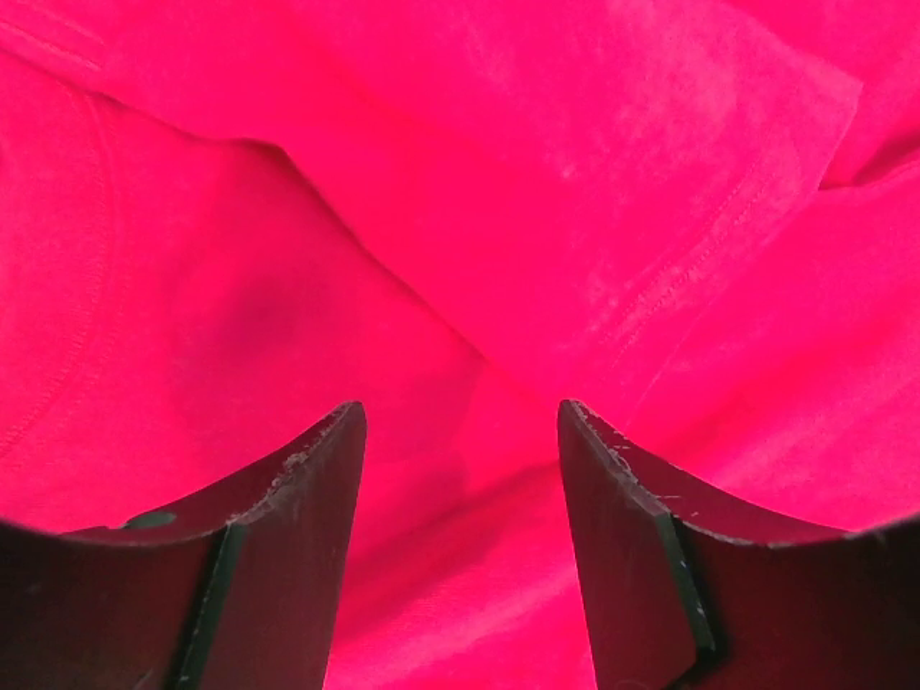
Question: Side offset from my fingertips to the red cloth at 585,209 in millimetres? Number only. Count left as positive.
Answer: -41

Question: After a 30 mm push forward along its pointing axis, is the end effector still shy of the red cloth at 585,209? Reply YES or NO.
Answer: YES

